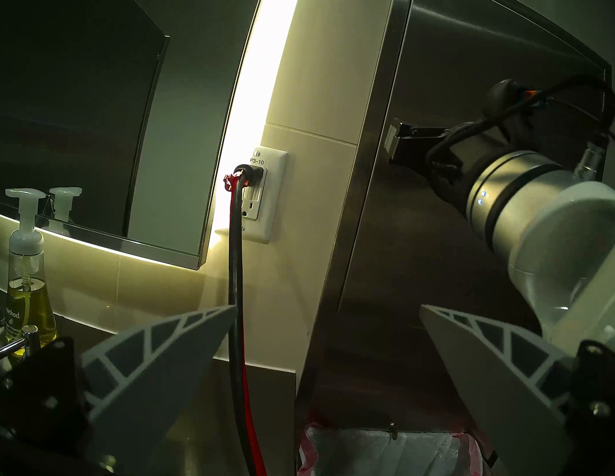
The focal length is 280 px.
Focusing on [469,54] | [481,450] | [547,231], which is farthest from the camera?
[481,450]

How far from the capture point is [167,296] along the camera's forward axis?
388 millimetres

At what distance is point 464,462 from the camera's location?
0.452 m

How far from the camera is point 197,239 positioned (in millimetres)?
312

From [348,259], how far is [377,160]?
138 millimetres

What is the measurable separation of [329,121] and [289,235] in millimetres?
158

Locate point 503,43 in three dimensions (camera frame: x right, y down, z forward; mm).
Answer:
(283, -285, 337)

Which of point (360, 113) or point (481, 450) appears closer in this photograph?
point (360, 113)

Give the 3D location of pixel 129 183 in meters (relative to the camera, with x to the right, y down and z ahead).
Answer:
(-0.202, -0.061, 0.309)

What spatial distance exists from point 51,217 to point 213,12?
318 mm

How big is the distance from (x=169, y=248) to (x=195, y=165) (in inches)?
3.77

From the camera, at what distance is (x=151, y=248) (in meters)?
0.313

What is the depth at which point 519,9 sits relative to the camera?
328 millimetres

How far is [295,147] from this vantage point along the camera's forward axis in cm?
35.9

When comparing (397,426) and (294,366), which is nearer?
(294,366)

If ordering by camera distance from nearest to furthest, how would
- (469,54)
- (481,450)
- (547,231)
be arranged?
(547,231), (469,54), (481,450)

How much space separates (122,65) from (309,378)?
0.477 meters

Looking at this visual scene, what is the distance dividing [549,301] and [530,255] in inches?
1.21

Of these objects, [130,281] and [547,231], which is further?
[130,281]

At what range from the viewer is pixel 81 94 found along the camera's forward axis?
11.19 inches

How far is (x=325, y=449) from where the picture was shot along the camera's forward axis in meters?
0.455

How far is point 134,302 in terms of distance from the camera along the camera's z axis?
38.8cm

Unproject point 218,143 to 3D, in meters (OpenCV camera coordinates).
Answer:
(-0.097, -0.100, 0.299)
